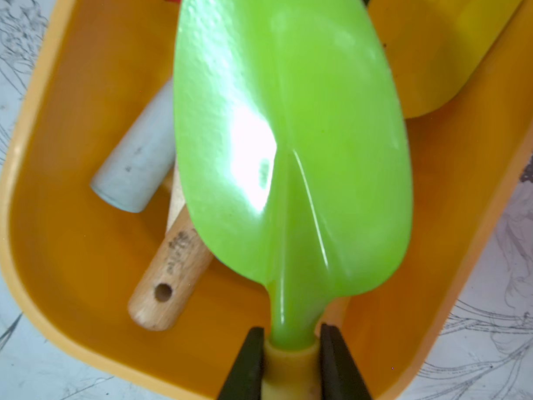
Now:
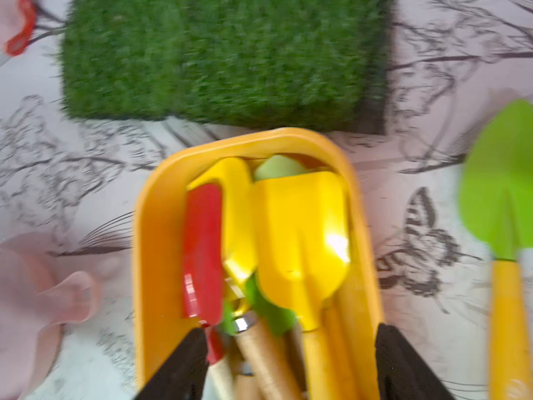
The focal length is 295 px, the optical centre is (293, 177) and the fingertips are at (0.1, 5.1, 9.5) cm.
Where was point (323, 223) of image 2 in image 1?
[469, 5]
